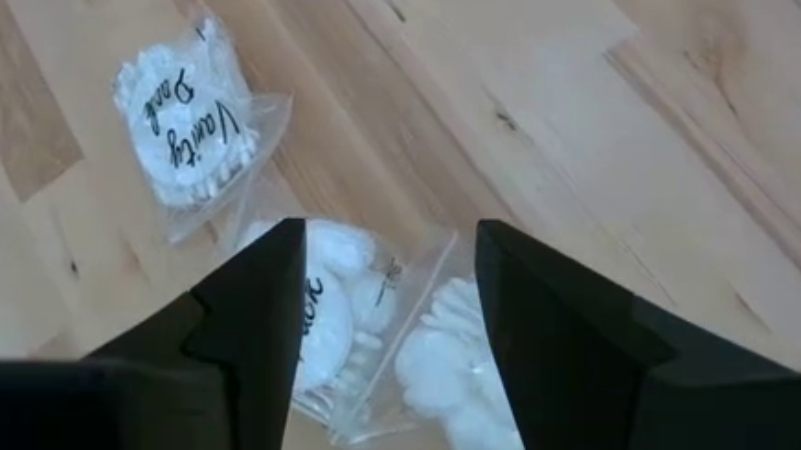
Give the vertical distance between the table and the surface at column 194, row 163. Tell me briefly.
It's 2.6 centimetres up.
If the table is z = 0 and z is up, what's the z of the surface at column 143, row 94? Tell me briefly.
It's 3.4 centimetres up.
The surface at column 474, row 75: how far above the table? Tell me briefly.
Its height is 0.0 centimetres.
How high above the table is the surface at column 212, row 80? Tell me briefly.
It's 3.3 centimetres up.
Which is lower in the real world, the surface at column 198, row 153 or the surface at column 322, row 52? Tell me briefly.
It's the surface at column 322, row 52.
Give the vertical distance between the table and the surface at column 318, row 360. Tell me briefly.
Its height is 2.5 centimetres.
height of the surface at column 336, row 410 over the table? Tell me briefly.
Its height is 1.7 centimetres.
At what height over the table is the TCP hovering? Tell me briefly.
The tips are 16.9 centimetres up.
